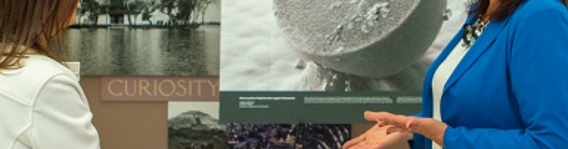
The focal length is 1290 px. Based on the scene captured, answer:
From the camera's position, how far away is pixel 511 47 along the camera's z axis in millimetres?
2648

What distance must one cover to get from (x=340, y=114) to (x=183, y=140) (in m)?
0.85

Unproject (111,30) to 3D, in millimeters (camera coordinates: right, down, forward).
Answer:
(-679, -174, 5083)

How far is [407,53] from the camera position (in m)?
4.55

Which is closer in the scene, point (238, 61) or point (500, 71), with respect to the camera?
point (500, 71)

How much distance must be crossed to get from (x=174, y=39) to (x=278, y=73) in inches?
24.4

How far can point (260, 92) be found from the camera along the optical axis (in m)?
4.58

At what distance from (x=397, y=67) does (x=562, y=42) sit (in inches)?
76.8

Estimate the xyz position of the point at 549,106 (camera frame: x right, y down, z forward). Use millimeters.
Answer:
(538, 66, 2589)

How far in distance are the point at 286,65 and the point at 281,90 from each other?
96 mm

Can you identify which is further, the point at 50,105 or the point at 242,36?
the point at 242,36

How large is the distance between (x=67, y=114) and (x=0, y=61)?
154 mm

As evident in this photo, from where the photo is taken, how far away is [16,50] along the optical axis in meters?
2.21

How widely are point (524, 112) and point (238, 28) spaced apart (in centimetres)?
214

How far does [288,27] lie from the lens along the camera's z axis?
462 cm

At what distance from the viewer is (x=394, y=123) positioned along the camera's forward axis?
2816mm

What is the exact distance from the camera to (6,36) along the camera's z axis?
2236mm

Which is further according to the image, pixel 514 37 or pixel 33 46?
pixel 514 37

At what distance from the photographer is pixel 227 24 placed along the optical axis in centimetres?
464

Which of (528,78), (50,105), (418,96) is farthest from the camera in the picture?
(418,96)

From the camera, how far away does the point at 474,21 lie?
2946 mm

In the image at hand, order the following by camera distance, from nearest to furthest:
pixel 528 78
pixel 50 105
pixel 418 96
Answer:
pixel 50 105 < pixel 528 78 < pixel 418 96

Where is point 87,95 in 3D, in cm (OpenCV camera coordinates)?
(-78, 8, 513)
